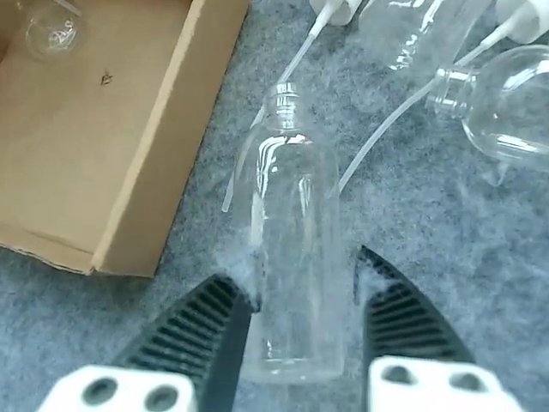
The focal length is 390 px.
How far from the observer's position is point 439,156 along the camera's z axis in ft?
0.542

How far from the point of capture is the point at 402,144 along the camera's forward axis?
0.170 metres

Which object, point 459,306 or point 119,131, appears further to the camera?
point 119,131

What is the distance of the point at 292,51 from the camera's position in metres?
0.194

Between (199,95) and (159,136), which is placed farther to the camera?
(199,95)

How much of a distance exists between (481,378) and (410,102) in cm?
12.9

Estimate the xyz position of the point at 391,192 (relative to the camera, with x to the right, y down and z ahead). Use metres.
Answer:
(0.050, -0.005, 0.166)

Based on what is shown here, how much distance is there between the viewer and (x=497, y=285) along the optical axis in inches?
5.84

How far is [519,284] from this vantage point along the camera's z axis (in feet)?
0.481

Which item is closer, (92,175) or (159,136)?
(159,136)

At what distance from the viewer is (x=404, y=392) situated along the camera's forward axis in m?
0.073

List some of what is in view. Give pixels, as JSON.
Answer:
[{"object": "uncapped bottle", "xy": [296, 258]}]

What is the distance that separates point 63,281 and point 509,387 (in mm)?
197

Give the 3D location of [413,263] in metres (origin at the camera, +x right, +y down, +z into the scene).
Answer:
(0.056, 0.024, 0.157)

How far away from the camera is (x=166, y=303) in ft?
0.578

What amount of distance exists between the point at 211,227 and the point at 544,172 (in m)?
0.142

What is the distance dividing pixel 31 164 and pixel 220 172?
110 mm

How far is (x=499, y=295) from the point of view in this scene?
147 millimetres
